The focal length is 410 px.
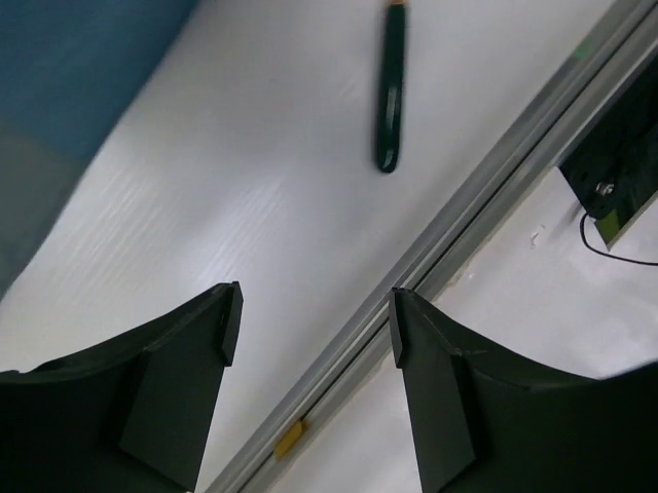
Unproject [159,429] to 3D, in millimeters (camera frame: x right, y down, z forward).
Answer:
(-38, 40, 89)

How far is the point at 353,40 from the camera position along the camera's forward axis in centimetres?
19.7

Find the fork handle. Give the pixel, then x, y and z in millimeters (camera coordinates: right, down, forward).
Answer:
[391,92], at (33, -83, 213)

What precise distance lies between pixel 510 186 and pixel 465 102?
7.8 centimetres

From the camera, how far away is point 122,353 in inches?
3.31

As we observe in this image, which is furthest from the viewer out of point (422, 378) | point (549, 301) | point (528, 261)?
point (549, 301)

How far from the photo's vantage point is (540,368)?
0.076 m

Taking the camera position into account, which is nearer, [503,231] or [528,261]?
[503,231]

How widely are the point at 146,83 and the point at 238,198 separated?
6.9cm

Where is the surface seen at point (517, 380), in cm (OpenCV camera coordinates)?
(3.1, 2.1, 6.5)

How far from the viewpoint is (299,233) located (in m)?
0.236

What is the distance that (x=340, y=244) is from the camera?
0.821 ft

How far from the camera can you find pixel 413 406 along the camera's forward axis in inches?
4.70

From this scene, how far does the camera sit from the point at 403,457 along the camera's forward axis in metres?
0.381

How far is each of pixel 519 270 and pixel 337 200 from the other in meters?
0.171

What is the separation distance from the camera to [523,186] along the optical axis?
28.2 cm

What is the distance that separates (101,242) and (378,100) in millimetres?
159

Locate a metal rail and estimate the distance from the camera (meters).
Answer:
(483,195), 0.277 meters

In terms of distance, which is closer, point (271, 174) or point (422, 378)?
point (422, 378)
